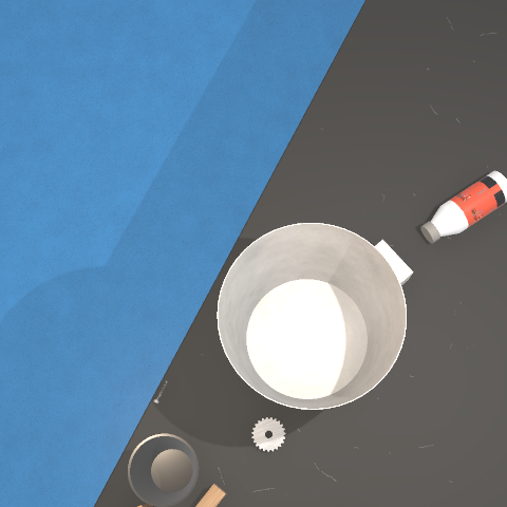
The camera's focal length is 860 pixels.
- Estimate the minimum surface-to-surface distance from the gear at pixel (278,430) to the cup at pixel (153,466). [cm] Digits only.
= 8.5
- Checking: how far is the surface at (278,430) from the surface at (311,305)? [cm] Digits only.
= 18.4
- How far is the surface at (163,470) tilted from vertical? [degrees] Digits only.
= 90
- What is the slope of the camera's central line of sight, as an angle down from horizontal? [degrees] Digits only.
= 75
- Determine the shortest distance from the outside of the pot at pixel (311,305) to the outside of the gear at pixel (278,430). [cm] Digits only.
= 3.3
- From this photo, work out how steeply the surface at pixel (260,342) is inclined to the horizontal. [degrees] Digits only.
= 0
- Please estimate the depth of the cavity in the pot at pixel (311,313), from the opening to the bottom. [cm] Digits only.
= 19.2
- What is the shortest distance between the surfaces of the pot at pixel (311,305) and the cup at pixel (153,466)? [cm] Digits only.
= 11.3
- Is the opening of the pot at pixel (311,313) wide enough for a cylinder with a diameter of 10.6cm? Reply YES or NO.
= YES.
